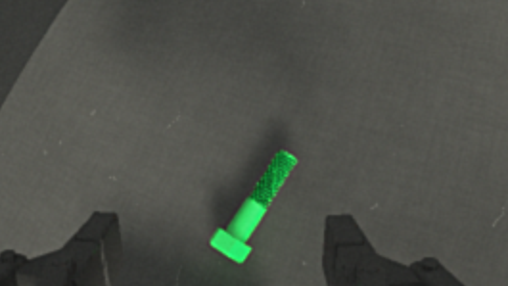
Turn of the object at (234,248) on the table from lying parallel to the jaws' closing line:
56 degrees
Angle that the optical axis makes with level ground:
62 degrees
